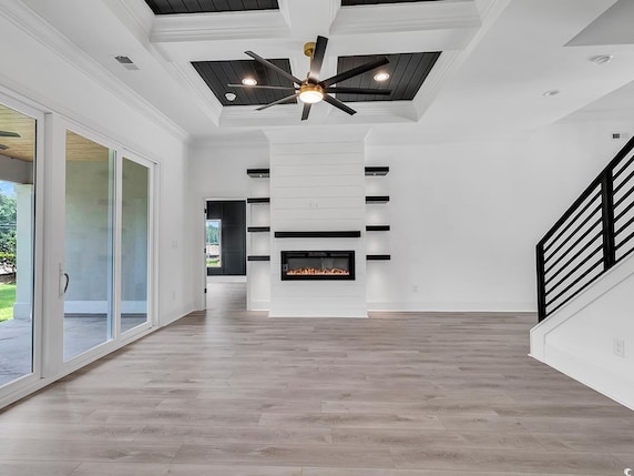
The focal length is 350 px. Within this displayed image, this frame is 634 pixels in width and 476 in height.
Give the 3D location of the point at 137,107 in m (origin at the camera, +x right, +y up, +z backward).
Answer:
(-2.19, 1.59, -4.22)

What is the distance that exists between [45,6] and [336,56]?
2.47m

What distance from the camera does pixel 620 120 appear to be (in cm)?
603

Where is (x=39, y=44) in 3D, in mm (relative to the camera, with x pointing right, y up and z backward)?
(-2222, 1542, -2733)

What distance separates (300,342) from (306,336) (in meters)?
0.27

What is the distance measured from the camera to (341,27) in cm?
312

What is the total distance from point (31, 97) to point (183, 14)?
4.71ft

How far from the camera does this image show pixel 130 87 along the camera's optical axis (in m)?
3.90

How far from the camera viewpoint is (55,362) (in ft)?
9.54

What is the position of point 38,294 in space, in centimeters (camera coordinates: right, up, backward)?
(-226, -46, -277)

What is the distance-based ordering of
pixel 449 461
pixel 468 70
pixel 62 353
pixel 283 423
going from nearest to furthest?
pixel 449 461 → pixel 283 423 → pixel 62 353 → pixel 468 70

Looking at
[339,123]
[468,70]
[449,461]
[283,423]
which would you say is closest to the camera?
[449,461]

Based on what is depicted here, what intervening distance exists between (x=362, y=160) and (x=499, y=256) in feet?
9.47

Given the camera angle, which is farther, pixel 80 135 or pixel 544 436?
pixel 80 135

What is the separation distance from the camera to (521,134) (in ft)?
19.3

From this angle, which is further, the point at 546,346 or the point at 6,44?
the point at 546,346

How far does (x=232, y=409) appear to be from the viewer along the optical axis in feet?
7.96

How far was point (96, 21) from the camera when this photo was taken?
8.88 ft

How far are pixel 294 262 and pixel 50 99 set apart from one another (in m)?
3.89

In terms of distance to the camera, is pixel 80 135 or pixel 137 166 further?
pixel 137 166

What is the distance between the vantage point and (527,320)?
543 cm

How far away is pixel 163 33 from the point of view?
3134 mm

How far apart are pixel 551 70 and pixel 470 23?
1255 mm
